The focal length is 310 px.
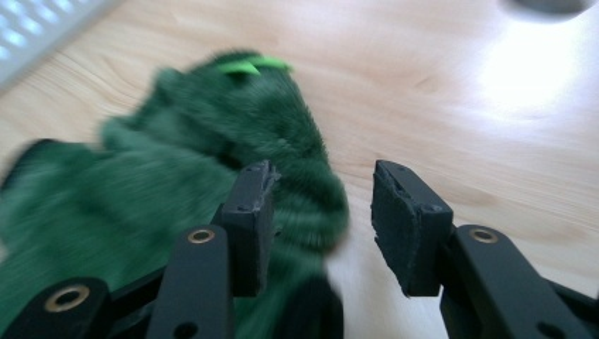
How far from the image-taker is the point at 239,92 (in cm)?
15.7

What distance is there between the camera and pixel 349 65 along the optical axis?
0.19m

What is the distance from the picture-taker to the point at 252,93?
0.507 feet

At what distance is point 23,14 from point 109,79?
0.08 meters

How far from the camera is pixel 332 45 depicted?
8.03 inches

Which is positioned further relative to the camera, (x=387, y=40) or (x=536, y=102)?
(x=387, y=40)

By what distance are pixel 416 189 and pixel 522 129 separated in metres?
0.11

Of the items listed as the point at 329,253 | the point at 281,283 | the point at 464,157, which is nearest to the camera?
the point at 281,283

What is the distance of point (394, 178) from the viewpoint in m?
0.09

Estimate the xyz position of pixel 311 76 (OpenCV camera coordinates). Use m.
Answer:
(0.008, -0.058, 0.192)

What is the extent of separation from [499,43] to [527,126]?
64mm

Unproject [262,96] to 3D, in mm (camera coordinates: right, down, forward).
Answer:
(-18, -37, 153)

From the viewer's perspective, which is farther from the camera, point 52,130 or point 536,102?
point 52,130

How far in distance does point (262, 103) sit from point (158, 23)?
16.0 centimetres

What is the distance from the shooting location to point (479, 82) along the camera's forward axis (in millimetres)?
171

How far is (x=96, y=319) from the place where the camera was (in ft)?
0.17

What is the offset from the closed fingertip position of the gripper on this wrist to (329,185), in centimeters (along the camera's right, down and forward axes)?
(0.4, -0.2, 1.8)

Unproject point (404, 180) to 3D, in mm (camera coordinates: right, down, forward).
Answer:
(31, 3, 88)

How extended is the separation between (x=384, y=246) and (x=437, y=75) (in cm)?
12.8

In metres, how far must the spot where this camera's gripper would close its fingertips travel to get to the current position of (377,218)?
0.02

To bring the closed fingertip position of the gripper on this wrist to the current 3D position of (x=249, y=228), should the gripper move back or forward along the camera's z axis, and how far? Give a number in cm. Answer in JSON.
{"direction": "back", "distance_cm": 3.9}

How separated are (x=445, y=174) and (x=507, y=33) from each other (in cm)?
11.3

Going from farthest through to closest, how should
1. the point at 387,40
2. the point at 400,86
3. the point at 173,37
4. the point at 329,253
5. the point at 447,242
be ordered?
the point at 173,37
the point at 387,40
the point at 400,86
the point at 329,253
the point at 447,242

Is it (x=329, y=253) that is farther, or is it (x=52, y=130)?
(x=52, y=130)

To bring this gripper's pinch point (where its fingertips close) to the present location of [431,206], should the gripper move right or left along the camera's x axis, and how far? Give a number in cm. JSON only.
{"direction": "right", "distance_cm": 2.3}

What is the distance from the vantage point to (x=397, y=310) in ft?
0.39

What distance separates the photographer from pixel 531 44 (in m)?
0.18
